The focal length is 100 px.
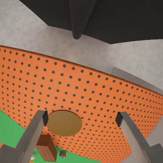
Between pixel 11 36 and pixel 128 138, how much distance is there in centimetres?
141.6

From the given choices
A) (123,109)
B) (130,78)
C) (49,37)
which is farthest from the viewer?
(49,37)

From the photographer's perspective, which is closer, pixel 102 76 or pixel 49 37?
pixel 102 76

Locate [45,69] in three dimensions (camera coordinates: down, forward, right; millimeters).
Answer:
(-23, 180, -71)

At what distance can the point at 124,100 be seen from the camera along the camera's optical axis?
0.21 meters

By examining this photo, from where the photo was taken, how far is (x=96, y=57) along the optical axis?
1.09 m

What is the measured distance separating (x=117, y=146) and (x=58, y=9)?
727 millimetres

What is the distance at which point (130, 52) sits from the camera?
43.32 inches

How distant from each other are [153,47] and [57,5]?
1404mm

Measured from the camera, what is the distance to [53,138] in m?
0.24

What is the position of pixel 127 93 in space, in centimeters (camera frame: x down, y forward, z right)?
(2.9, 21.0, 11.1)

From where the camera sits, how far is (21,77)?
0.18 m

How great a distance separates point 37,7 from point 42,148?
0.70 metres

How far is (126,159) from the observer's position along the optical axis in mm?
442

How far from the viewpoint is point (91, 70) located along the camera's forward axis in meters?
0.19

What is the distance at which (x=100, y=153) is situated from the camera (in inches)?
11.22
